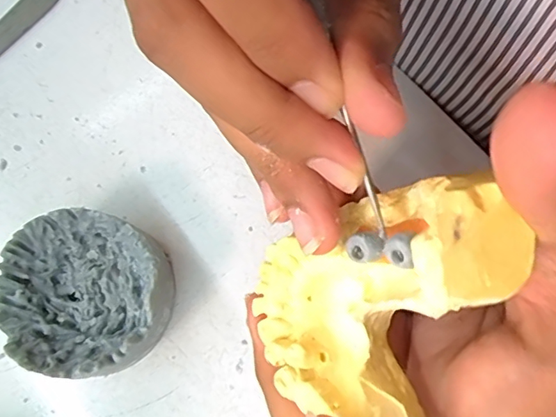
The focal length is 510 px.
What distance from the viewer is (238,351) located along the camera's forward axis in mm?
170

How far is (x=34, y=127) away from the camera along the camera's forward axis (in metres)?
0.191

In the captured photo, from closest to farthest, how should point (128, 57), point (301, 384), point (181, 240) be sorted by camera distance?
point (301, 384), point (181, 240), point (128, 57)

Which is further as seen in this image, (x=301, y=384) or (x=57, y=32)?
(x=57, y=32)

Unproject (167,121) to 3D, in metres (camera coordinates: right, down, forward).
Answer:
(-0.043, -0.033, 0.192)

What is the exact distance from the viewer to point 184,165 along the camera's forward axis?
0.187m

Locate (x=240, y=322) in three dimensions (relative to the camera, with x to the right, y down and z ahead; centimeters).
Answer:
(-1.3, 3.8, 17.3)

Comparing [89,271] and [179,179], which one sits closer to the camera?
[89,271]

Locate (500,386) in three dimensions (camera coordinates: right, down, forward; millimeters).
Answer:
(44, 36, 111)

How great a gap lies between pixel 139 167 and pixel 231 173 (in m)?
0.035

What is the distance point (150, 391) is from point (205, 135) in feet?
0.302

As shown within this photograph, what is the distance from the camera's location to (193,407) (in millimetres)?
165

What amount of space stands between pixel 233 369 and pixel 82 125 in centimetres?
10.8

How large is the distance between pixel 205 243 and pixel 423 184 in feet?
0.294

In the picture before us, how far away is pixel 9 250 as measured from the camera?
0.491ft

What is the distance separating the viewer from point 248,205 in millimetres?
183

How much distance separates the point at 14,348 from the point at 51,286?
23mm

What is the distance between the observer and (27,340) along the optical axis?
0.149 metres

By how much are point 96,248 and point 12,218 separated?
0.136 ft

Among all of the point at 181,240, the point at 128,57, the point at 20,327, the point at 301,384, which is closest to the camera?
the point at 301,384

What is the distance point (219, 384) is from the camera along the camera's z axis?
0.167 m

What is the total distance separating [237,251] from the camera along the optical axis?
179mm
